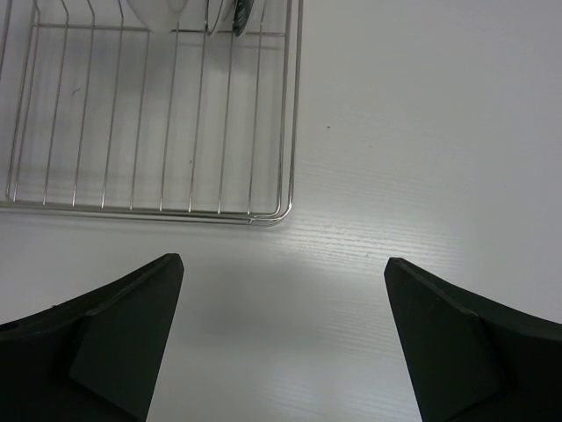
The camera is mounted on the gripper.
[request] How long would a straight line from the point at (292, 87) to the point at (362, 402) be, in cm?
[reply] 33.6 cm
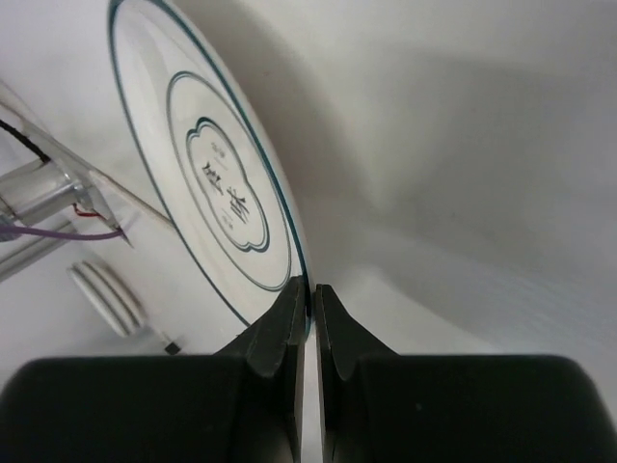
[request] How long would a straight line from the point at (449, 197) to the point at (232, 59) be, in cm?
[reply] 10.0 cm
